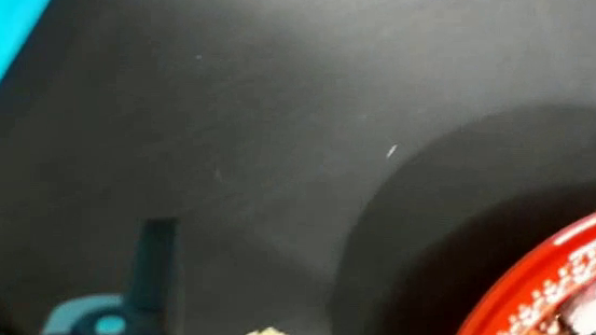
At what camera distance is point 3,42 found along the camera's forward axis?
0.751ft

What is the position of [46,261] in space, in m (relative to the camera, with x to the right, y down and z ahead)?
(-0.092, 0.034, 0.283)

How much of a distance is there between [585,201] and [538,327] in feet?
0.17

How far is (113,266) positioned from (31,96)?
0.07m

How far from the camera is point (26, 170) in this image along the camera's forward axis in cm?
27.5

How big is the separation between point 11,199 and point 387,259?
140 mm

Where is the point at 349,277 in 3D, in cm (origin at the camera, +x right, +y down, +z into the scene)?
(1.9, 4.1, 30.0)

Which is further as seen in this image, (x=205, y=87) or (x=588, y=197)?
(x=588, y=197)

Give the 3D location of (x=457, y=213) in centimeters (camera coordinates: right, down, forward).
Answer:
(5.9, 1.7, 30.0)

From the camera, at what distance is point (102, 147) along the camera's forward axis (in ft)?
0.91

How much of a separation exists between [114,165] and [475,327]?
0.13 m

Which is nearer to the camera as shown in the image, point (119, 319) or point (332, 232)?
point (119, 319)

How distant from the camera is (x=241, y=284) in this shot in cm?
29.5

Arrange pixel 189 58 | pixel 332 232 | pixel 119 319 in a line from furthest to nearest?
pixel 332 232
pixel 189 58
pixel 119 319

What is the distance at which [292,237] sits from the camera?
29.4 centimetres

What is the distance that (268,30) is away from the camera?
276mm

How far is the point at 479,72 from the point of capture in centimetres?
28.9

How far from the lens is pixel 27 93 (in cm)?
26.9

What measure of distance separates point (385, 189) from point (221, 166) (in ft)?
0.20

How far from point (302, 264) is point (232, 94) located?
69 mm

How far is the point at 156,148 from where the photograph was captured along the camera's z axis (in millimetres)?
279

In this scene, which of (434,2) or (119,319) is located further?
(434,2)

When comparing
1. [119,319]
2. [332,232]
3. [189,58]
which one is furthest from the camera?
[332,232]
